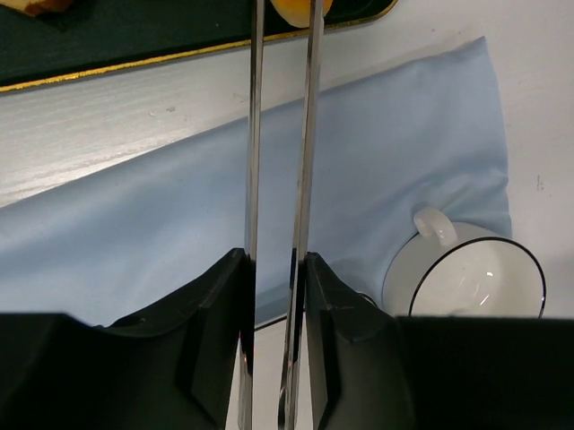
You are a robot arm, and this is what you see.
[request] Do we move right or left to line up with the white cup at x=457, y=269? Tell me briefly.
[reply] Should be right.
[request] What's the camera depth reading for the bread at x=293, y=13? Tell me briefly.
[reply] Roughly 7.2 inches from the viewpoint.
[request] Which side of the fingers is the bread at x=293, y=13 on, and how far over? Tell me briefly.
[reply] 0.3 inches to the right, approximately.
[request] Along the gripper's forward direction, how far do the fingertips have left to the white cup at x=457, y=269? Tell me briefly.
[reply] Something like 2.4 inches.
